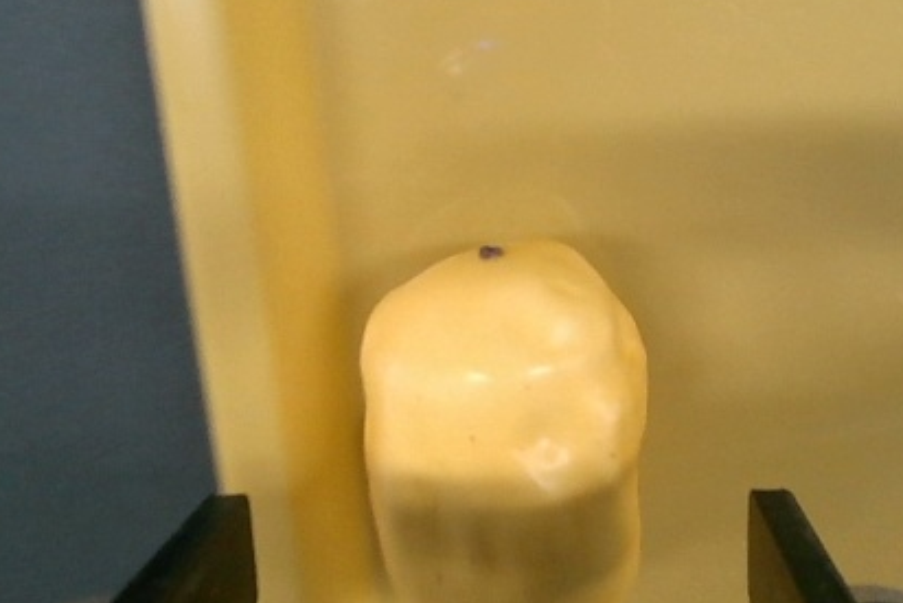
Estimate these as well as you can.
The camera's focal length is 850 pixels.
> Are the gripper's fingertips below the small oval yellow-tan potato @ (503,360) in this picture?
yes
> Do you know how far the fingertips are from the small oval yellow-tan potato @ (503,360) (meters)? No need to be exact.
about 0.04 m
